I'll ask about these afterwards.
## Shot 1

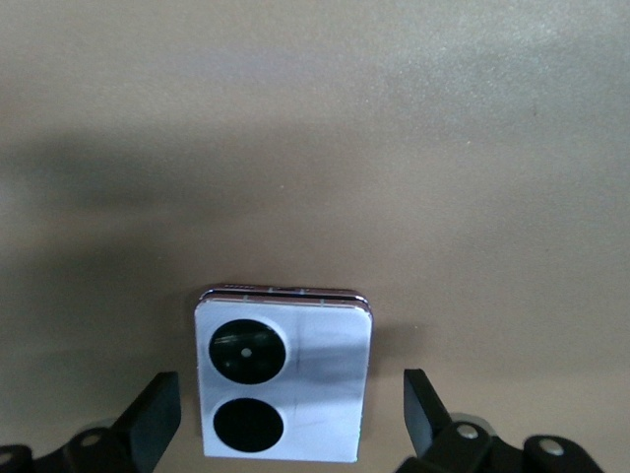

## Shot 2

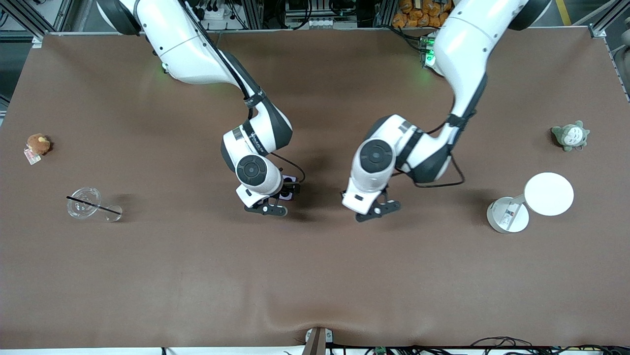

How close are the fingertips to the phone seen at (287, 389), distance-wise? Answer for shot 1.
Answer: 0.6 cm
